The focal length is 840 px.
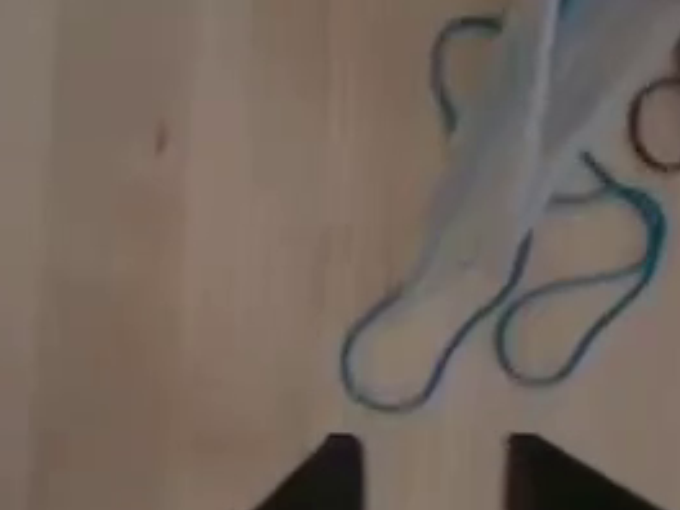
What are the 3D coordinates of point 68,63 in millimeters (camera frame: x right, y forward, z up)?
(-85, 270, 60)

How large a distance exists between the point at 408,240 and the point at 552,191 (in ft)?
0.178

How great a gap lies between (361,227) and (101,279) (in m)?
0.085

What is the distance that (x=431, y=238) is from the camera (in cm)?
28.0

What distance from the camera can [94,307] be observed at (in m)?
0.262

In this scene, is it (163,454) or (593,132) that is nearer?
(163,454)

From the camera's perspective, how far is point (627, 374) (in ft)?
0.933

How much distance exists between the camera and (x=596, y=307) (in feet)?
0.937

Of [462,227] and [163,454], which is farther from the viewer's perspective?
[462,227]

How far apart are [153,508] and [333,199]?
0.114m

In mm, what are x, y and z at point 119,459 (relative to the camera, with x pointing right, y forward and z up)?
(-68, 257, -64)

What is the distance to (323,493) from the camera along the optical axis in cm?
8.4

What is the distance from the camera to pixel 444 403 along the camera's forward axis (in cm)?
27.4

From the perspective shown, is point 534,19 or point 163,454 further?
point 534,19

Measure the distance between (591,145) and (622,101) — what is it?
2.0 cm

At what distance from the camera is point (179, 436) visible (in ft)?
0.855

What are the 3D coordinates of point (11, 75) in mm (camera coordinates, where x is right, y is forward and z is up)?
(-102, 267, 55)

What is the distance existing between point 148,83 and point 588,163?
0.150 m

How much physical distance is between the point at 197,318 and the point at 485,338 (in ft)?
0.313

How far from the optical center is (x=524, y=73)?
29.1 cm

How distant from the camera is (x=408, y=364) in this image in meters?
0.274
